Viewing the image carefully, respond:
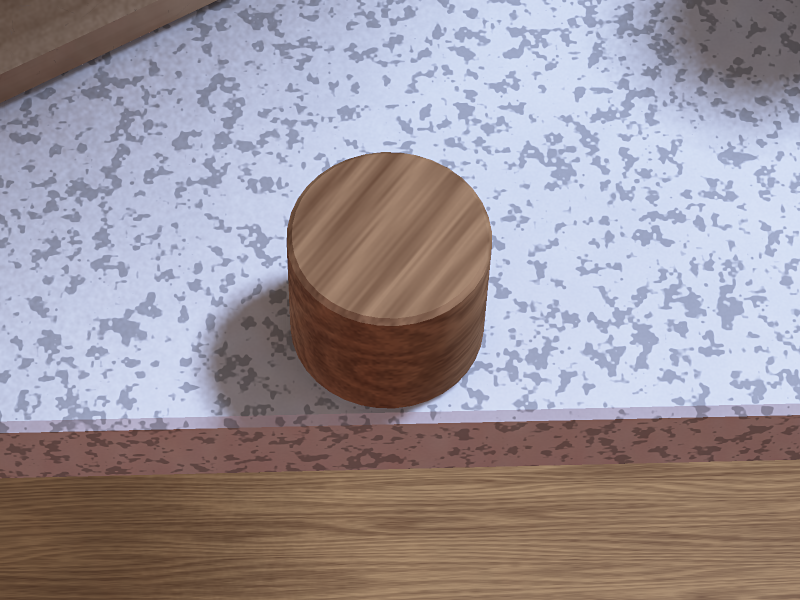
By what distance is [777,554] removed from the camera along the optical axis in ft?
5.083

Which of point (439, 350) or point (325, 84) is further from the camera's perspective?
point (325, 84)

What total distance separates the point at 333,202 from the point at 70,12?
10.2cm

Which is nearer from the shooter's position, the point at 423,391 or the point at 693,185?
the point at 423,391

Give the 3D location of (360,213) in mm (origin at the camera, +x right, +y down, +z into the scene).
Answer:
(-9, -19, 517)

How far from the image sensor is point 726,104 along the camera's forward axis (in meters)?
0.583

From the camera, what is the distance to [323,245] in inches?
20.17

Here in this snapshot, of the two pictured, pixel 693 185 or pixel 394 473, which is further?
pixel 394 473

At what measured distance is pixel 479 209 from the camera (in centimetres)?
51.8

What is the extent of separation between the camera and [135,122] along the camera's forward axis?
1.894 feet

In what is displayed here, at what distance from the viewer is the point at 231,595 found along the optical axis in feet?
5.010

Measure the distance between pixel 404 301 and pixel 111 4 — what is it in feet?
0.416

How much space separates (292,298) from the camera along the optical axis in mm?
524

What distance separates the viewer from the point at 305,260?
0.510 m

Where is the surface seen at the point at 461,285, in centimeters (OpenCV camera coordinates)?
(1.3, -0.3, 50.8)

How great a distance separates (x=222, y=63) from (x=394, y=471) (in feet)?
3.297

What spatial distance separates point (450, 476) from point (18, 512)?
290 millimetres

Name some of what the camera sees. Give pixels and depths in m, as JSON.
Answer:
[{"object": "cylinder", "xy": [388, 278], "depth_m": 0.508}]
